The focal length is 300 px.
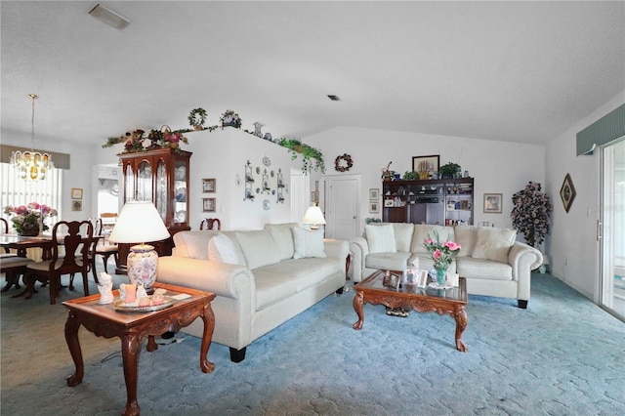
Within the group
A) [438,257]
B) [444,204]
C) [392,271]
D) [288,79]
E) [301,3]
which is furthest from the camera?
[444,204]

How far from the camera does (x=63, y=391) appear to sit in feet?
6.12

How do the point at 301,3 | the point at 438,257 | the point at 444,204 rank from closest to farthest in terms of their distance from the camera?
the point at 301,3
the point at 438,257
the point at 444,204

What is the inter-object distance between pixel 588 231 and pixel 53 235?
22.0ft

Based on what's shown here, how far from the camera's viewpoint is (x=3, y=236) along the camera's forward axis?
4.20m

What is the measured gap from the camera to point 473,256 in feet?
13.6

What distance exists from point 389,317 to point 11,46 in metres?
4.58

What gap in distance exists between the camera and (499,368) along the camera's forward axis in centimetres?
218

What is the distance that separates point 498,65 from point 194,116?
4.12 m

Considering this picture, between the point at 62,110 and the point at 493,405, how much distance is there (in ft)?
20.6

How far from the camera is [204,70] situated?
147 inches

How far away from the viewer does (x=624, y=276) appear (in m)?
3.49

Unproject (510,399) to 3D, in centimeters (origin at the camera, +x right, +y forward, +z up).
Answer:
(119, 183, -115)

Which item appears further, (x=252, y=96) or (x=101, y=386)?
(x=252, y=96)

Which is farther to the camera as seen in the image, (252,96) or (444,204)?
(444,204)

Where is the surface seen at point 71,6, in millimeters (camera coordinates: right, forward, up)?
(-1950, 2469, 1634)

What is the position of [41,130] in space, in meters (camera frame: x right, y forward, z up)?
(-4.86, 5.46, 1.39)

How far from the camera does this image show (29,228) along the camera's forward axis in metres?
4.26

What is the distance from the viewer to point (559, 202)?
511 centimetres

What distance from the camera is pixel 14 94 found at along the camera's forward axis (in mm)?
4051

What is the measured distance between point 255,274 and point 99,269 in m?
4.18

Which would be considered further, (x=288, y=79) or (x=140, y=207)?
(x=288, y=79)

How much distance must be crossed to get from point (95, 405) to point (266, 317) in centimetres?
116
